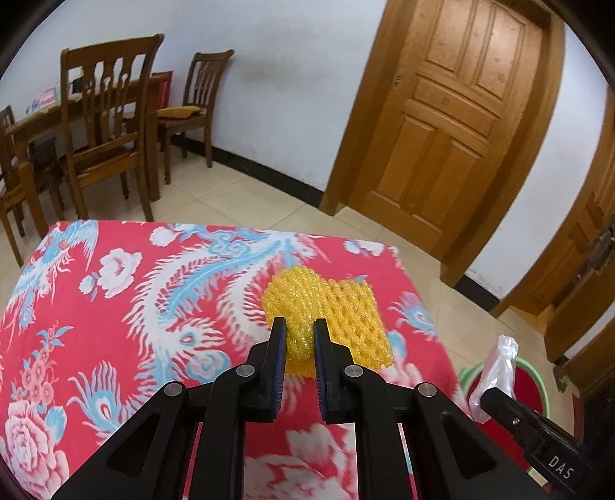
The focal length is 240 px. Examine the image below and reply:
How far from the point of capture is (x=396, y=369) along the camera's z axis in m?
0.21

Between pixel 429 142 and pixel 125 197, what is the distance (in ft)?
6.13

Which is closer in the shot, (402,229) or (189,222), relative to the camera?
(189,222)

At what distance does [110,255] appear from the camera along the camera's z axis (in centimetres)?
22.1

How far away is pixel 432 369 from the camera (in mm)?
221

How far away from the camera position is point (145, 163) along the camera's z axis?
1.00 m

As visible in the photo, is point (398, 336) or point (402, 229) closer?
point (398, 336)

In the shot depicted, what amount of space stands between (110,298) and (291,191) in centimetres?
144.5

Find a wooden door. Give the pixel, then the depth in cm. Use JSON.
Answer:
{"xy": [454, 127], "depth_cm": 96.9}

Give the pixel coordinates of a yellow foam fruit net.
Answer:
(331, 312)

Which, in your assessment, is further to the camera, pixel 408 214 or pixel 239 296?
pixel 408 214

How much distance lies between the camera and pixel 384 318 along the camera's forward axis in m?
0.26

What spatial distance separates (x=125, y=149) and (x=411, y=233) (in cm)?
169.1

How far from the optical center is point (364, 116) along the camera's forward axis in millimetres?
1037

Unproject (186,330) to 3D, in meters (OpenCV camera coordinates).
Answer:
(-0.107, 0.061, 0.193)

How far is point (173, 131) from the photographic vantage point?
1135 mm

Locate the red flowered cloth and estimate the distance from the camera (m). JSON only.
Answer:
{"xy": [115, 308], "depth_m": 0.181}

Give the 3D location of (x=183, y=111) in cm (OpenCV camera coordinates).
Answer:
(-78.8, -100.6, 118.9)

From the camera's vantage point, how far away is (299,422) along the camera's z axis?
0.527ft

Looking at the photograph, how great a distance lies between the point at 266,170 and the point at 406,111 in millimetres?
996
